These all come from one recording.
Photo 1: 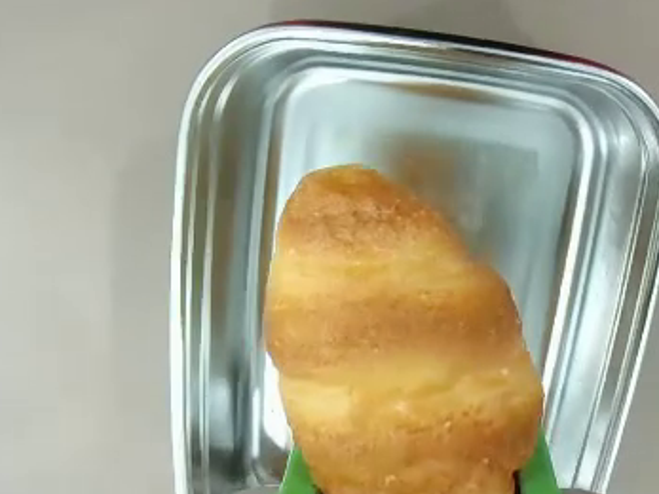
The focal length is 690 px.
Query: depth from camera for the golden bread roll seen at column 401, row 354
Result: 10.7 cm
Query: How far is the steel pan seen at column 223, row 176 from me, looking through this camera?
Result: 19.7 cm
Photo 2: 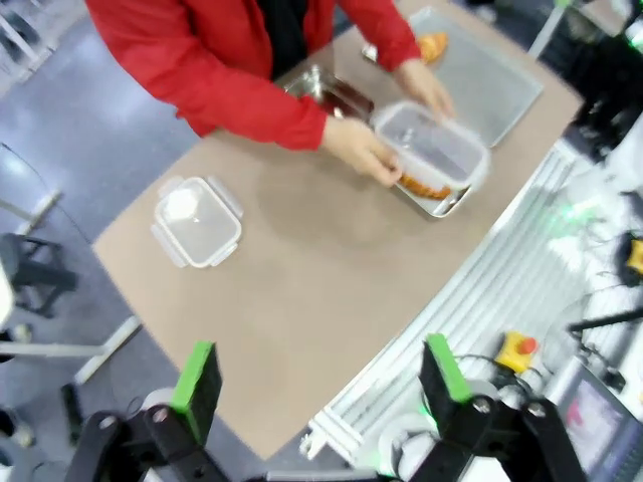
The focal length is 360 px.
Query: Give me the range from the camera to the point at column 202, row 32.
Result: 57.1 cm
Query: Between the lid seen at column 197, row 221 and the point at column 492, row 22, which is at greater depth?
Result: The point at column 492, row 22
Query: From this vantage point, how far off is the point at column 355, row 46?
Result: 84.5 cm
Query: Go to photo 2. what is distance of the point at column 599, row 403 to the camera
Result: 65.9 cm
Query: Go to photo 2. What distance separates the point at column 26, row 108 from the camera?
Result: 196.6 cm
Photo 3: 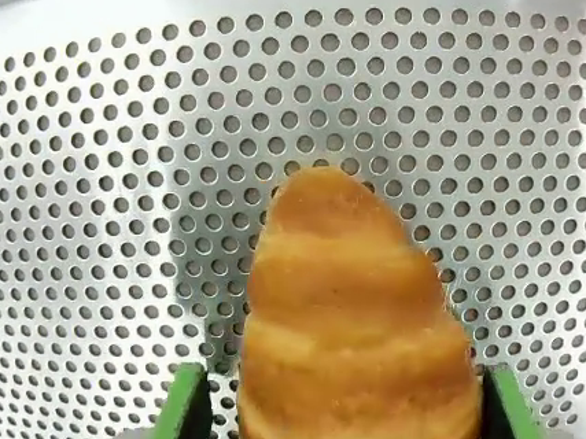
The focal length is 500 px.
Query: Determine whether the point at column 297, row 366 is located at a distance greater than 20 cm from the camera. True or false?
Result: False
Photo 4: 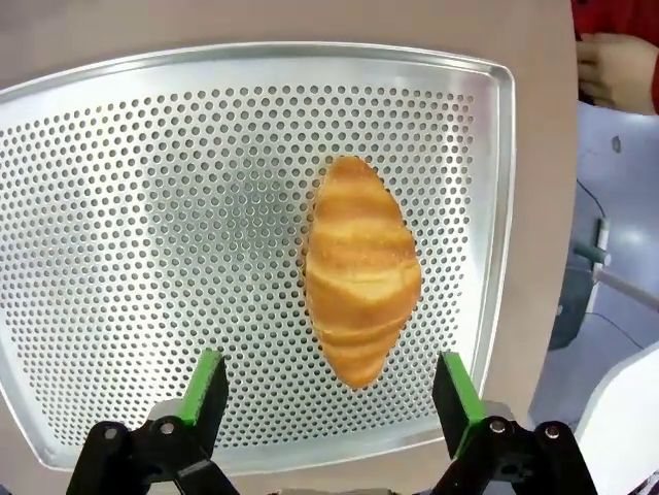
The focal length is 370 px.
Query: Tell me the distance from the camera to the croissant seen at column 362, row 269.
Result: 19.3 cm
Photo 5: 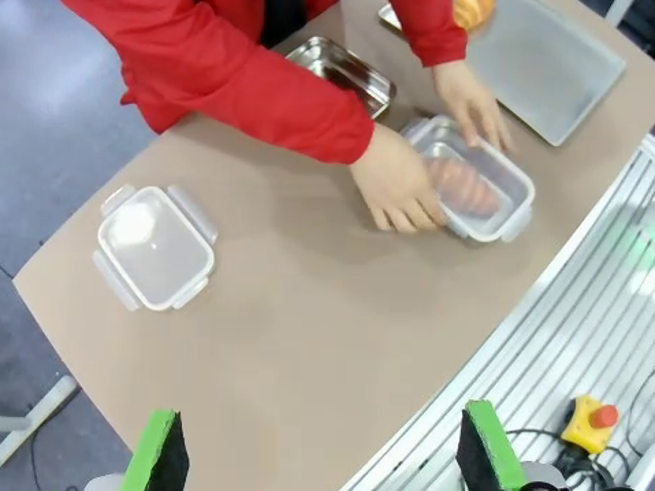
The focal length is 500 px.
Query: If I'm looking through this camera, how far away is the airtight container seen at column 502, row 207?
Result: 72.3 cm
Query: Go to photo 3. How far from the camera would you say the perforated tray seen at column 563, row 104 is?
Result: 13.0 cm
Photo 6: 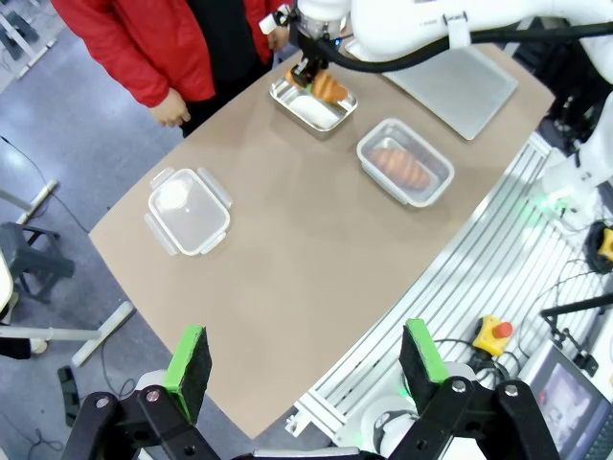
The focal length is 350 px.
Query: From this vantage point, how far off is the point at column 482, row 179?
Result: 72.6 cm
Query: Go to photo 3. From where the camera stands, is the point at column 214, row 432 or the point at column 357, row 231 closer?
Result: The point at column 357, row 231
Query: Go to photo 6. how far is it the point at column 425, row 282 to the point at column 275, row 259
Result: 37.7 cm
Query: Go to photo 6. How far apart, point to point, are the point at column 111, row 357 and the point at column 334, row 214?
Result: 148.1 cm
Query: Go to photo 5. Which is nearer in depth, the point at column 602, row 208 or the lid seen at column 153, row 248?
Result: The lid seen at column 153, row 248
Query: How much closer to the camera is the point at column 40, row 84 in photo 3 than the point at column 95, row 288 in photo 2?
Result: 147.0 cm
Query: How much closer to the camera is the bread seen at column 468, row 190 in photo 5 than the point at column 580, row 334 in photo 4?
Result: 83.1 cm
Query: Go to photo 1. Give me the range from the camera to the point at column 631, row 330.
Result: 17.2 cm
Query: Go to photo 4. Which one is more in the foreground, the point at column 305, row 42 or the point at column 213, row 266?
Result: The point at column 305, row 42
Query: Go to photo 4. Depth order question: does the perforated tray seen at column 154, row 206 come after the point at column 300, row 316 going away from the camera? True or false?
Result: False
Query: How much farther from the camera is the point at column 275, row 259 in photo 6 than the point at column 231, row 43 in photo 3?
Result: 56.2 cm
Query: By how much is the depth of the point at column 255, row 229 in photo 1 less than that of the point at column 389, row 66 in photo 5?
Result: 60.3 cm
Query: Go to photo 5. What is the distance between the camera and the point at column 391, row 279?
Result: 70.3 cm
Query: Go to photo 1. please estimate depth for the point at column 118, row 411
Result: 26.6 cm
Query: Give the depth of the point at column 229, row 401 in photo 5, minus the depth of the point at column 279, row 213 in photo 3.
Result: 53.0 cm
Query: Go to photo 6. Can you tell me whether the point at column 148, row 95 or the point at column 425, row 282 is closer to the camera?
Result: The point at column 148, row 95
